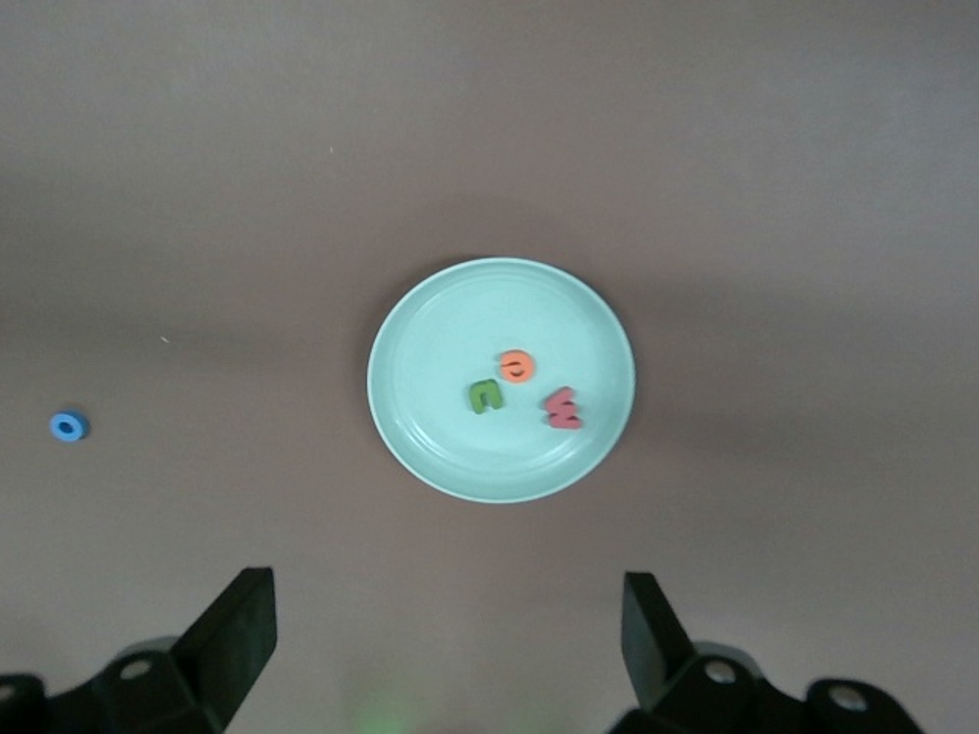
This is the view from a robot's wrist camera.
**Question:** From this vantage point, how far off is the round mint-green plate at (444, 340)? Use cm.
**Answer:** It's roughly 44.8 cm from the lens.

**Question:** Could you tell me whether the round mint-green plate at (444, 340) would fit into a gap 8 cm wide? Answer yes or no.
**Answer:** no

